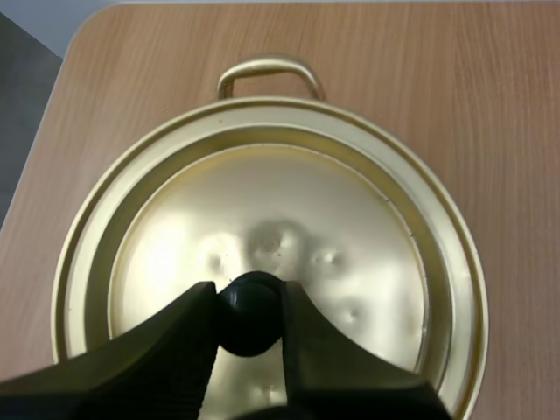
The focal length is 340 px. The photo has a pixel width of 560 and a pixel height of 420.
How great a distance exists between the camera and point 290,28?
0.267 metres

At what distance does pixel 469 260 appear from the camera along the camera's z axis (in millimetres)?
140

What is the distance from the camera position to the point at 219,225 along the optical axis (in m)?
0.160

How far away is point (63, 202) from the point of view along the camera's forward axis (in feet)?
0.887

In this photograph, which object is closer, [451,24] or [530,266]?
[530,266]

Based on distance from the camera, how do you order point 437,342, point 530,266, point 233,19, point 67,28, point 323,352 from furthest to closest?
point 67,28
point 233,19
point 530,266
point 437,342
point 323,352

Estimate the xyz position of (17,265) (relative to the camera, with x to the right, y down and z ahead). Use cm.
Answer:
(-21.1, 4.4, 26.4)

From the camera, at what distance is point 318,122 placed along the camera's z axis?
0.505ft

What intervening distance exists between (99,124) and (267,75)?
0.147 meters

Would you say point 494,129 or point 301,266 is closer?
point 301,266

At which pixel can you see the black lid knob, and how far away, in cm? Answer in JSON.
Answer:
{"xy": [249, 313], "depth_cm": 11.5}

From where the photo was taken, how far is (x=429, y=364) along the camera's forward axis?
0.140 m

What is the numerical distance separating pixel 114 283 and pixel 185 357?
0.090 m

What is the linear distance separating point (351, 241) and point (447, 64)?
16.2 centimetres

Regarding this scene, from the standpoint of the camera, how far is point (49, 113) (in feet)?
0.978

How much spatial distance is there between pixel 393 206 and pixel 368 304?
0.044 meters

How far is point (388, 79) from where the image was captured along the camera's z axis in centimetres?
23.9

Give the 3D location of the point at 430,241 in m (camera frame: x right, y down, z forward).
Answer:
(0.061, 0.014, 0.144)
